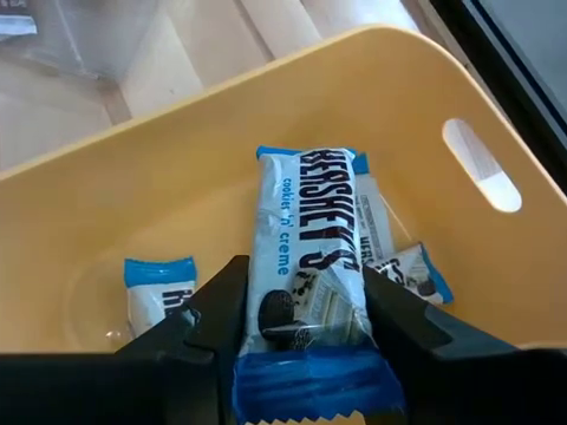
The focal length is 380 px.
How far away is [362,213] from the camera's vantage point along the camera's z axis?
20.4 cm

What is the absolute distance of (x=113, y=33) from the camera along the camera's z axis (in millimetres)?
220

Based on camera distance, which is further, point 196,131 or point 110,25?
point 110,25

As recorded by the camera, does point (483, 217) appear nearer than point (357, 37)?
No

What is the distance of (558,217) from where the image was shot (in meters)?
0.154

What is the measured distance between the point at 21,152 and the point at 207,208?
99 millimetres

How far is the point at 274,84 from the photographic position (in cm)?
14.7

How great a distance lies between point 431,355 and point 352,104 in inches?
5.79

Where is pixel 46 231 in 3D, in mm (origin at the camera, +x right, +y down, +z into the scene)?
(-87, 7, 137)

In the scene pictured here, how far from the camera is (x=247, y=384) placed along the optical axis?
7.1 cm

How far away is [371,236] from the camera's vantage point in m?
0.200

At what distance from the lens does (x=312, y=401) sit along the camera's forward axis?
0.070m

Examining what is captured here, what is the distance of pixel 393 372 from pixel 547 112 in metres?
0.253

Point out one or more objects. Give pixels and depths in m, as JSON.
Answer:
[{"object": "orange basket", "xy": [502, 283], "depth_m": 0.172}]

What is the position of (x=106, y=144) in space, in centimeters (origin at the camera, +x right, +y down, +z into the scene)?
(-5.6, -2.2, 12.0)

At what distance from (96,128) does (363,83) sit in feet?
0.457

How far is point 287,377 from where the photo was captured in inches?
2.77

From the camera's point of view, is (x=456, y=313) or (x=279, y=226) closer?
(x=279, y=226)
